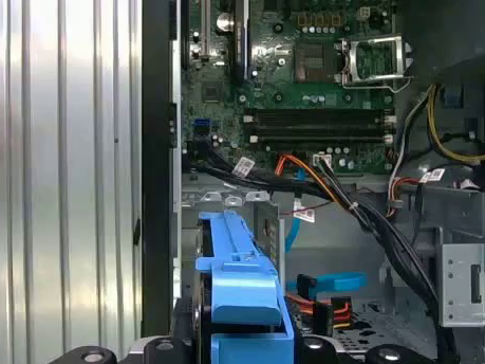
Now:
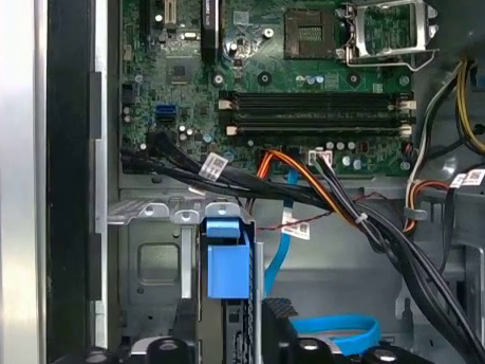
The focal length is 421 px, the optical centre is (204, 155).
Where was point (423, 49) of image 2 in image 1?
[401, 76]
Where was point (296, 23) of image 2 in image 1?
[303, 54]
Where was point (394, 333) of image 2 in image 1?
[380, 297]
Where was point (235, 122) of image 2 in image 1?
[256, 132]
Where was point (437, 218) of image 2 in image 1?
[412, 207]
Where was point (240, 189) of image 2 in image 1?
[262, 184]
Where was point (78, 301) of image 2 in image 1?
[163, 257]
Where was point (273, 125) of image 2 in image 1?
[285, 135]
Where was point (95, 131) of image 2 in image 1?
[173, 143]
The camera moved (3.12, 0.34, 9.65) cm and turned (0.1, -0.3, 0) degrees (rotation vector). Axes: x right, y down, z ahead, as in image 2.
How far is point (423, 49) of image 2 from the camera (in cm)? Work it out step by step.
Match in image 1: (401, 76)
Lens distortion: small
Without the rotation = (401, 76) rotated by (-0.1, 0.3, 0) degrees = (404, 77)
Shift in y = 77 − 49 = 28 px
Pixels from centre = 77 − 155 = -78 px
Depth = (focal length × move down − pixels from centre × move ahead) / shift = (421 × 0.34 − (-78) × 9.65) / 28 = (143.14 − (-752.7)) / 28 = 895.84 / 28 = 32.0 cm
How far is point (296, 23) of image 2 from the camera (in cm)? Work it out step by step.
Match in image 1: (303, 54)
Lens distortion: small
Without the rotation = (303, 54) rotated by (-0.1, 0.3, 0) degrees = (305, 55)
Shift in y = 55 − 23 = 32 px
Pixels from centre = 55 − 155 = -100 px
Depth = (focal length × move down − pixels from centre × move ahead) / shift = (421 × 0.34 − (-100) × 9.65) / 32 = (143.14 − (-965)) / 32 = 1108.14 / 32 = 34.6 cm
